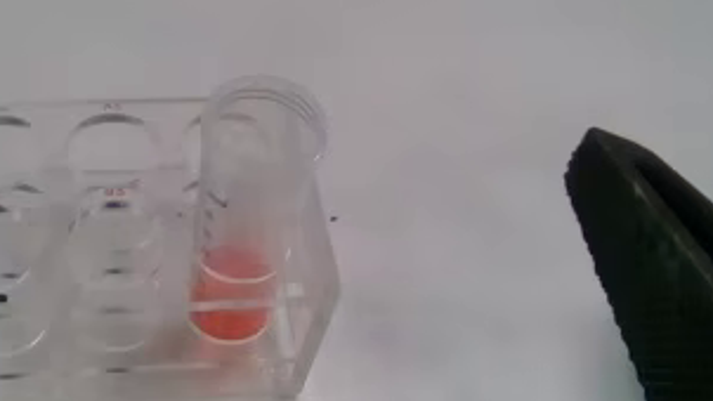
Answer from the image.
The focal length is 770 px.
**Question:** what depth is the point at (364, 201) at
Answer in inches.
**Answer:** About 12.8 inches.

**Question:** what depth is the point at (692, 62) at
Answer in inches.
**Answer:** About 17.0 inches.

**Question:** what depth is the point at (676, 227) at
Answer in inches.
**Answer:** About 4.1 inches.

